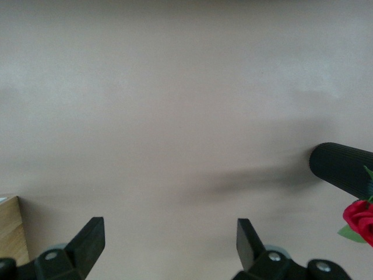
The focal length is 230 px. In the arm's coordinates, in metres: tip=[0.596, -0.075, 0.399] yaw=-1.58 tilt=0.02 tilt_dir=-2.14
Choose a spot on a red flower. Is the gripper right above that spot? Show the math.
Red flower: at (358, 217)
Going straight down, the gripper lands at: (179, 144)
Error right in the picture ≈ 0.200 m
Error up in the picture ≈ -0.037 m
Picture right, in the arm's axes = (cos(yaw), sin(yaw)) = (cos(-1.58), sin(-1.58)) = (-0.009, -1.000)
Picture up, in the arm's axes = (-sin(yaw), cos(yaw)) = (1.000, -0.009)
Move = error right * picture right + error up * picture up = 0.200 * (-0.009, -1.000) + (-0.037) * (1.000, -0.009) = (-0.039, -0.200) m
Target = tip + move = (0.596, -0.075) + (-0.039, -0.200) = (0.557, -0.275) m
Length of the move = sqrt((-0.039)^2 + (-0.200)^2) = 0.204 m
Lined up (within 0.02 m)? 0.204 >= 0.02, so no
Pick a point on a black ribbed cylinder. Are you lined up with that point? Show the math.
Black ribbed cylinder: at (341, 169)
Going straight down, the gripper lands at: (179, 144)
Error right in the picture ≈ 0.332 m
Error up in the picture ≈ -0.041 m
Picture right, in the arm's axes = (cos(yaw), sin(yaw)) = (cos(-1.58), sin(-1.58)) = (-0.009, -1.000)
Picture up, in the arm's axes = (-sin(yaw), cos(yaw)) = (1.000, -0.009)
Move = error right * picture right + error up * picture up = 0.332 * (-0.009, -1.000) + (-0.041) * (1.000, -0.009) = (-0.044, -0.332) m
Target = tip + move = (0.596, -0.075) + (-0.044, -0.332) = (0.552, -0.407) m
Length of the move = sqrt((-0.044)^2 + (-0.332)^2) = 0.335 m
Lined up (within 0.02 m)? 0.335 >= 0.02, so no
